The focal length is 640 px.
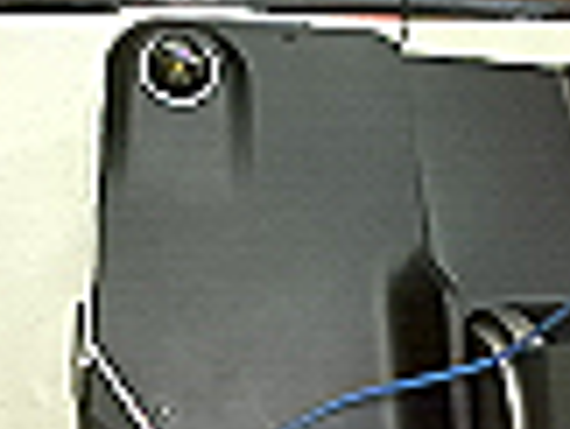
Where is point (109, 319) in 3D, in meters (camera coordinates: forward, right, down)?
(0.428, -0.110, 0.068)

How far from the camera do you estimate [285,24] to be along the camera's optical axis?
19.69 inches

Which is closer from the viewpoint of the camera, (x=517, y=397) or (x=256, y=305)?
(x=517, y=397)

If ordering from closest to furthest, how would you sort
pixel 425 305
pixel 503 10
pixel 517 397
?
pixel 517 397 < pixel 425 305 < pixel 503 10

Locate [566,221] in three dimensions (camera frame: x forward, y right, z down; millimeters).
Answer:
(526, 244, 5)

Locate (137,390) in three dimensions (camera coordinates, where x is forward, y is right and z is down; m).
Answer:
(0.413, -0.090, 0.110)

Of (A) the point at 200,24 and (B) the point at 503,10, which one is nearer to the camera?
(A) the point at 200,24

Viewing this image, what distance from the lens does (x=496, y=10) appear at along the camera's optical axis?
86.3 centimetres

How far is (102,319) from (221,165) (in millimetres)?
131

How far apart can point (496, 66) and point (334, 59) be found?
6.76 inches

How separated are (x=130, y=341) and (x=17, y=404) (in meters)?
0.235

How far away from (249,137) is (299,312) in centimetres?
13.4

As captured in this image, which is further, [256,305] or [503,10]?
[503,10]

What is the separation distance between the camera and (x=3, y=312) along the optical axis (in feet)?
2.273

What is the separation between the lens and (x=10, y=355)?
2.165ft

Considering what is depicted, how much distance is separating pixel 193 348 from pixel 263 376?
0.161ft

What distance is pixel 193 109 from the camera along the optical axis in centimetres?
47.5

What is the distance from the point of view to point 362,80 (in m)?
0.497

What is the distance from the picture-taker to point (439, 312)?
0.430 meters

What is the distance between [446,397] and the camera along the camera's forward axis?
0.408 meters

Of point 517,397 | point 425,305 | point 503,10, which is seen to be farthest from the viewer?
point 503,10

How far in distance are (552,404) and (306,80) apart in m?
0.292

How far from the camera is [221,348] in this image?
42.5 centimetres
